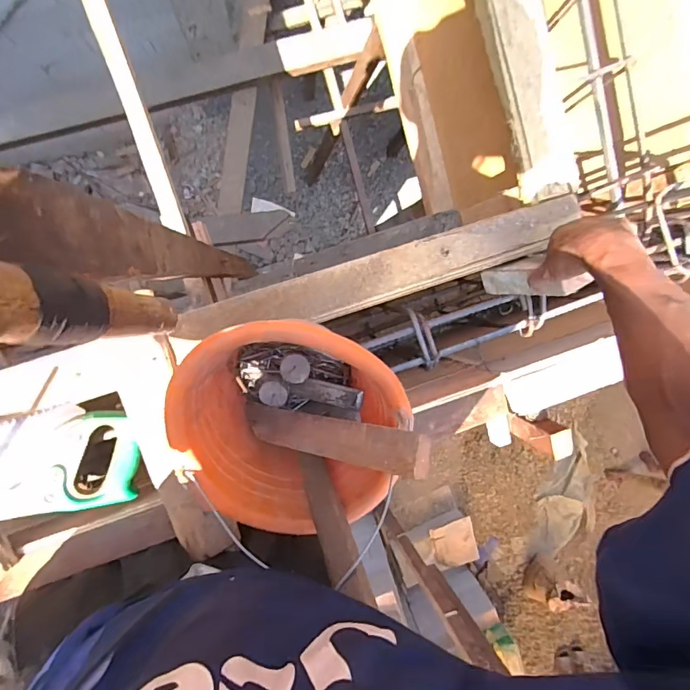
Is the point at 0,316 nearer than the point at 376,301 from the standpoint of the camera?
Yes

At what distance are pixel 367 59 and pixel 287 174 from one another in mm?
679

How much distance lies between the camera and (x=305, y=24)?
77.05 inches

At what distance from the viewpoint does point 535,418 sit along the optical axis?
1.21 m

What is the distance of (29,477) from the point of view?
543 mm

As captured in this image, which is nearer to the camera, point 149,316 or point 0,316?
point 0,316

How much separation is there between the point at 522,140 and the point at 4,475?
79.6cm

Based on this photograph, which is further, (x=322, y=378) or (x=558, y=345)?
(x=558, y=345)

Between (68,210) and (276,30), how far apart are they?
2.09 m

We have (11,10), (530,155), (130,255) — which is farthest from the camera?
(11,10)

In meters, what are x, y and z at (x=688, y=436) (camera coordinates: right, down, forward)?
(0.250, 0.067, 0.324)

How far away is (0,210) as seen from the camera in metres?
0.20

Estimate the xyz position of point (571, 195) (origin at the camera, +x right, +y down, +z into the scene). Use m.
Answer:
(0.325, -0.216, 0.639)

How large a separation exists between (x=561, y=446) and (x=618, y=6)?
879 millimetres

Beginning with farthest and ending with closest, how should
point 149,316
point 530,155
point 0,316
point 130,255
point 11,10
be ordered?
1. point 11,10
2. point 530,155
3. point 130,255
4. point 149,316
5. point 0,316

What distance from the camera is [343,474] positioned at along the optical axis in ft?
1.81

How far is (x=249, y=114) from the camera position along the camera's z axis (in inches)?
70.62

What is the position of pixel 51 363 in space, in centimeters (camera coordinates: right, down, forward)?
(-37.1, 2.4, 56.2)

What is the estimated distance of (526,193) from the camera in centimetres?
64.3

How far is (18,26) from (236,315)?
91.38 inches

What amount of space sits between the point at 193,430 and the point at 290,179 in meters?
1.87

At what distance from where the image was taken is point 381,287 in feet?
2.00

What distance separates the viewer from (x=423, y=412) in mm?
631
